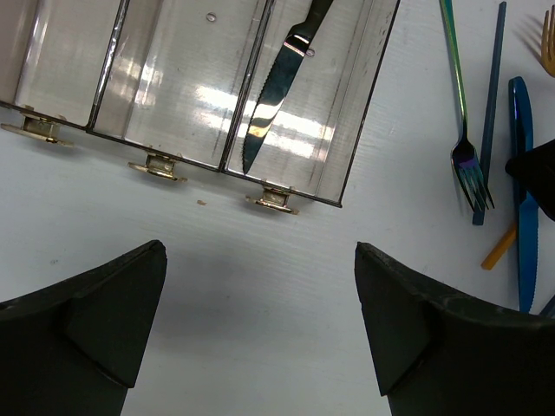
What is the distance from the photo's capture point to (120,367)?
0.107 m

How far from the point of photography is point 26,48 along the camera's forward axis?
24.2 cm

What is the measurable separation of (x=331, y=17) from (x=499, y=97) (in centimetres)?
15.9

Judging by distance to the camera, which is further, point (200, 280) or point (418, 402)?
point (200, 280)

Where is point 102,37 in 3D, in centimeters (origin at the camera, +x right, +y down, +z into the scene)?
(-12.4, -12.8, 24.8)

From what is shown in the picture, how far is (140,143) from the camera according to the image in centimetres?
25.8

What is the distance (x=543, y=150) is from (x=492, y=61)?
8.8 centimetres

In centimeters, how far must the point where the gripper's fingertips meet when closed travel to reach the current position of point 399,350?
7.2

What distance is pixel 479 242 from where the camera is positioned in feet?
0.982

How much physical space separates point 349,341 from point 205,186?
181mm

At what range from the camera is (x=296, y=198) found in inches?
10.91

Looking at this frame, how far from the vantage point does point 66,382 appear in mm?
79

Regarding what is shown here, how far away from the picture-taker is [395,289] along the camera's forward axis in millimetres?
98

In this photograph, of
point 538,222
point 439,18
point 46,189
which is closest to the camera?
point 46,189

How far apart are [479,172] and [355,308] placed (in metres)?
0.157

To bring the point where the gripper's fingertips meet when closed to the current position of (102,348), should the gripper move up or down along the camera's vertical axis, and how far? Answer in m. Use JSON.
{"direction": "down", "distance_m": 0.022}

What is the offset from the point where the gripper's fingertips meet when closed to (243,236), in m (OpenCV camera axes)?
(-0.017, 0.003, 0.126)

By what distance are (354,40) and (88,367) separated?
277 mm

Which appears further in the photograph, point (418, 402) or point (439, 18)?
point (439, 18)

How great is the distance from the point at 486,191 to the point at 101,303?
12.18 inches

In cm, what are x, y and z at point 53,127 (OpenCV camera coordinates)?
(-14.0, -5.4, 21.6)

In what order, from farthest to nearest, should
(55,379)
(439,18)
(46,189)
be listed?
(439,18)
(46,189)
(55,379)

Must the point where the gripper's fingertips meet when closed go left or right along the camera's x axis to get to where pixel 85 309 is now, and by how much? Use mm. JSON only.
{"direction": "left", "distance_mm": 43}

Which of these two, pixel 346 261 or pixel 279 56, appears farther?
pixel 346 261

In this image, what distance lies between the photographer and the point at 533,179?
263 mm

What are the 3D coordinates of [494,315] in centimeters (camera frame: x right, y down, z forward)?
(4.6, 2.1, 6.9)

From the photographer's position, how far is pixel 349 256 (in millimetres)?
287
